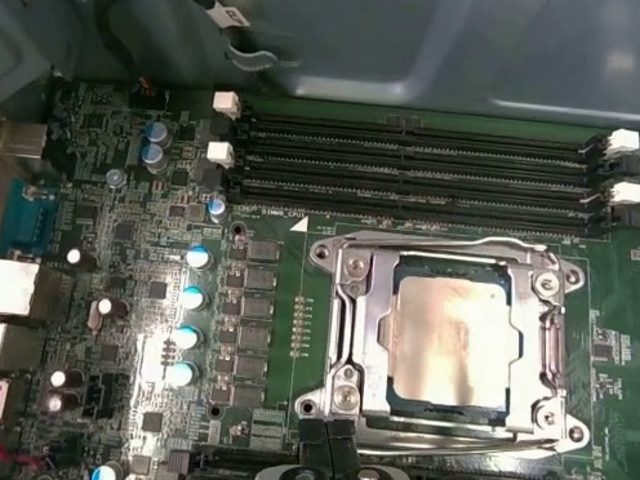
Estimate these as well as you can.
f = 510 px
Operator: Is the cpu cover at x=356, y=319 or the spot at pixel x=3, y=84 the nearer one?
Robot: the spot at pixel x=3, y=84
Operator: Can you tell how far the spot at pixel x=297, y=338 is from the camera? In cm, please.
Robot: 18.4 centimetres
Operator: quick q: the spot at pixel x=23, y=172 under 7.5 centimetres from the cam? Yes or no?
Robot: no
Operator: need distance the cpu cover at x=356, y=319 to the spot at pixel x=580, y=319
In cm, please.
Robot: 8.3 centimetres
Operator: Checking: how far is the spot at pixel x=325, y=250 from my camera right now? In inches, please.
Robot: 7.6 inches
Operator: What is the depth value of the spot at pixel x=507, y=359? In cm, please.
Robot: 18.0 centimetres
